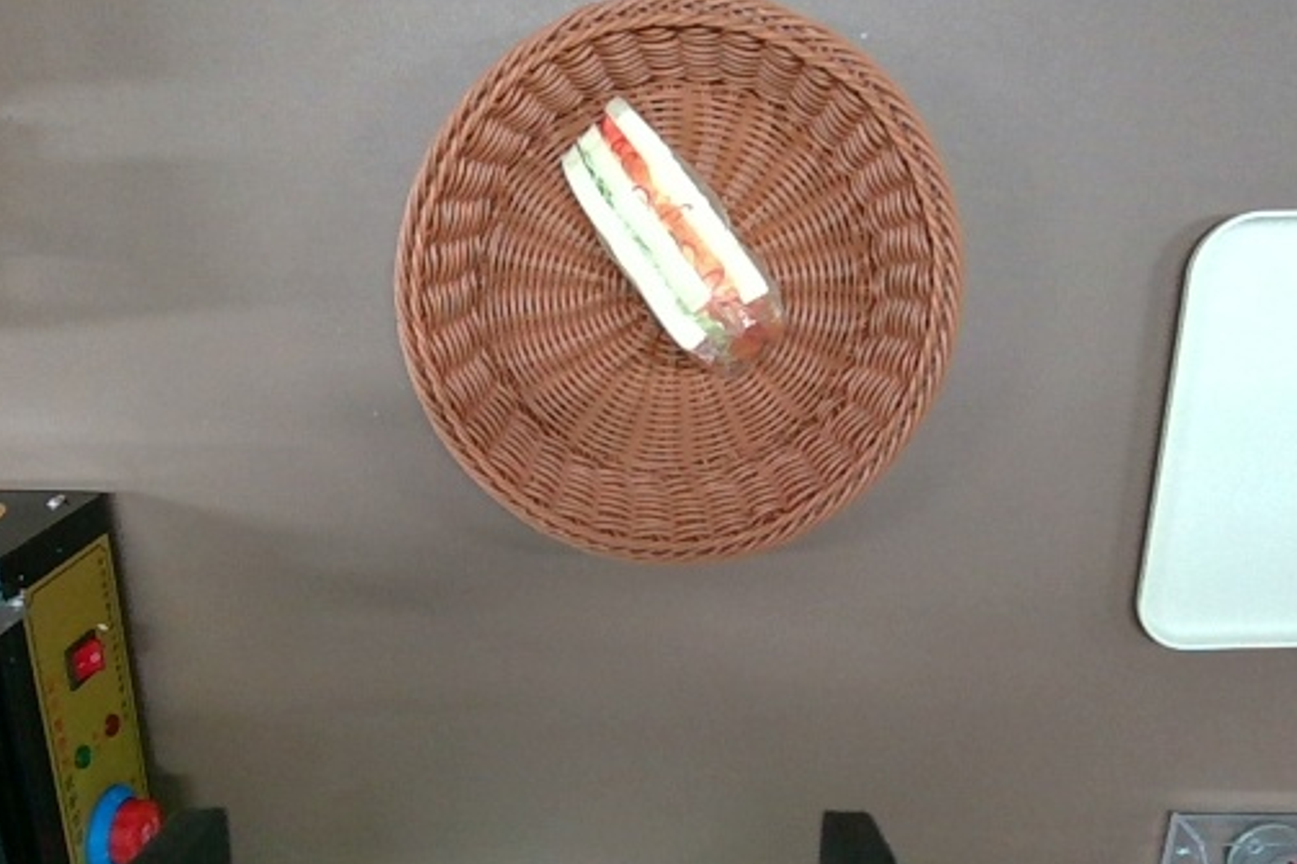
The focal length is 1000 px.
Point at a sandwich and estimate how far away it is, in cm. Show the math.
Location: (669, 235)
Edge pixels: (622, 267), (713, 203)
Apparent span = √((713 − 622)² + (267 − 203)²) = 111 px
Physical span ≈ 5.1 cm
Depth = focal length × physical span / apparent span = 1000 × 5.1 / 111 = 45.9 cm
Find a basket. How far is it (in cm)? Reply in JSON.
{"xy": [550, 390], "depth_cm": 57.9}
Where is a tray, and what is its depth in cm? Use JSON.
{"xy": [1295, 444], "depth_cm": 58.8}
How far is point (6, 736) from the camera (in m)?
0.531
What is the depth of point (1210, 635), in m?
0.626
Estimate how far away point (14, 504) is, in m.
0.587
